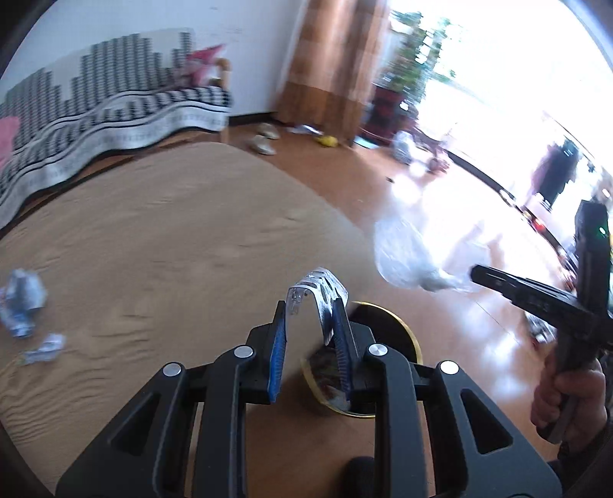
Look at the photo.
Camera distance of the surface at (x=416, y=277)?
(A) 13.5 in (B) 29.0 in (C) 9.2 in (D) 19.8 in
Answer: (C)
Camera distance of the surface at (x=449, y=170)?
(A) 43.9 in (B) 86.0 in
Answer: (B)
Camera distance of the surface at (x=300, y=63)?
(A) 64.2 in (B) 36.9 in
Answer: (A)
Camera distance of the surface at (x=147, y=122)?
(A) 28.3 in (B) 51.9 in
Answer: (A)
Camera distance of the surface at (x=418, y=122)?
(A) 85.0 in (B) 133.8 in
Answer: (A)
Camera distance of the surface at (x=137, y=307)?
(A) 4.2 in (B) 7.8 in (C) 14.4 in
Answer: (B)
